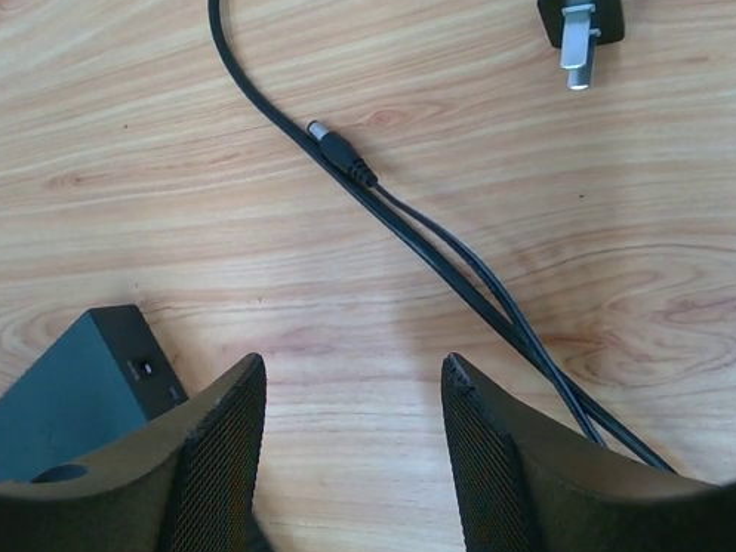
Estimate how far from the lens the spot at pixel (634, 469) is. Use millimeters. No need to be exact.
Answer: 79 millimetres.
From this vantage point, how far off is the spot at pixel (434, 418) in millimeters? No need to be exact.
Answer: 190 millimetres.
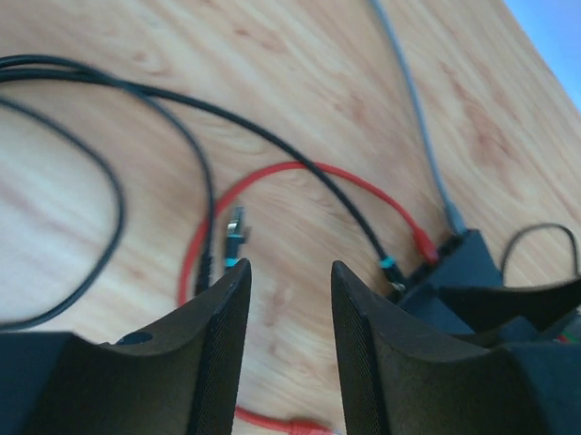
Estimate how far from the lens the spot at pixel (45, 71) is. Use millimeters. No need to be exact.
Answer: 219 millimetres.
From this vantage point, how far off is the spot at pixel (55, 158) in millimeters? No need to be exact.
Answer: 223 millimetres.
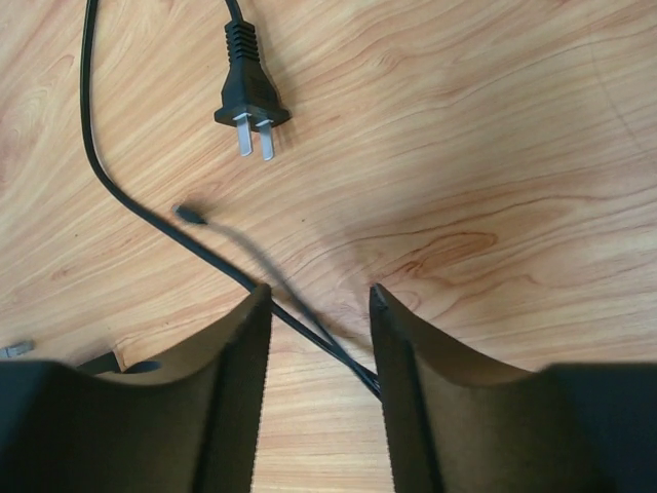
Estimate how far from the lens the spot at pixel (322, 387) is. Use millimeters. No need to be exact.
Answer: 187 millimetres.
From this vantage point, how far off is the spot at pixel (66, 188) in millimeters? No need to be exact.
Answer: 262 millimetres.
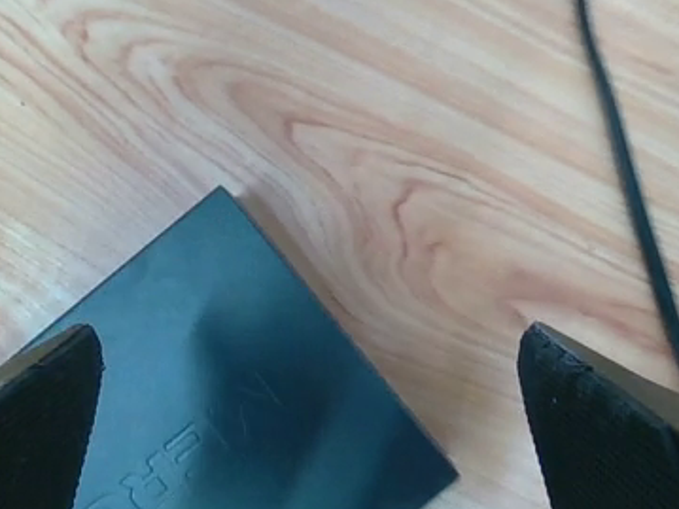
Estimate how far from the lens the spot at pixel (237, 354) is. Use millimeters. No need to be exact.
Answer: 192 millimetres.
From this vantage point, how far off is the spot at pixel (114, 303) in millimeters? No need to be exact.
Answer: 193 millimetres.
